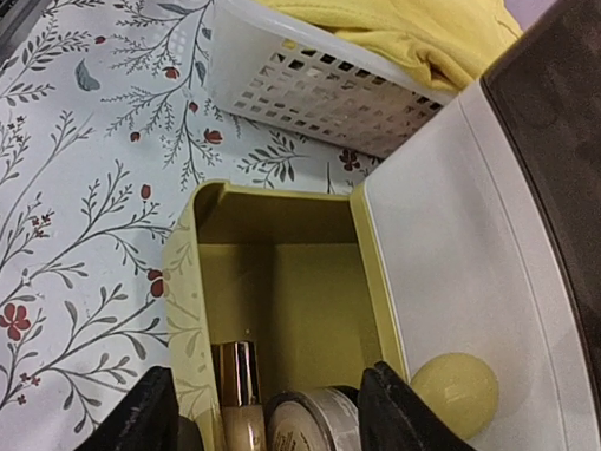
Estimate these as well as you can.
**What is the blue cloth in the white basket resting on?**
The cloth in the white basket is yellow, not blue.

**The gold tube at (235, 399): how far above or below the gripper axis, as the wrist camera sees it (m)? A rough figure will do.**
down: 0.06

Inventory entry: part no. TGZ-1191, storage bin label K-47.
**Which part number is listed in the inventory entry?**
TGZ-1191

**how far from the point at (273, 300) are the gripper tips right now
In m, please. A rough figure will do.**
0.11

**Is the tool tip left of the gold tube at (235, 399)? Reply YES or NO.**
NO

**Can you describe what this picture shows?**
A gripper's dark fingers are at the bottom edge, near a yellowish open container holding a shiny tube and a round silvery item, on a floral-patterned surface with a white basket of yellow cloth behind.

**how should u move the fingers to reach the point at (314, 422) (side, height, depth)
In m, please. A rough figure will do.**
right: 0.02, down: 0.05, forward: 0.01

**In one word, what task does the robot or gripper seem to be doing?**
Grasping

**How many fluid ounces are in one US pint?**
There are 16 US fluid ounces in one US pint.

